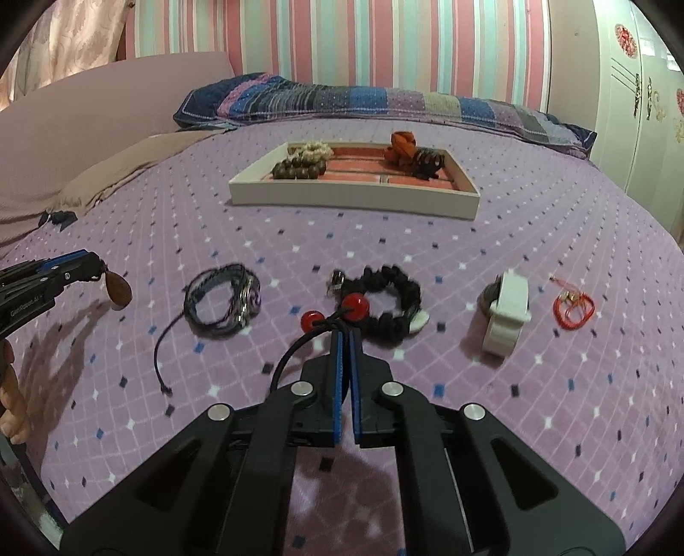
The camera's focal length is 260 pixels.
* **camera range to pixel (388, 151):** 45.3 cm
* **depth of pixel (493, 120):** 88.9 cm
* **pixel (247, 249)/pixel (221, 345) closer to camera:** Pixel (221, 345)
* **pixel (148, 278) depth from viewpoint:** 22.0 cm
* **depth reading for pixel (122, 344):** 15.8 cm
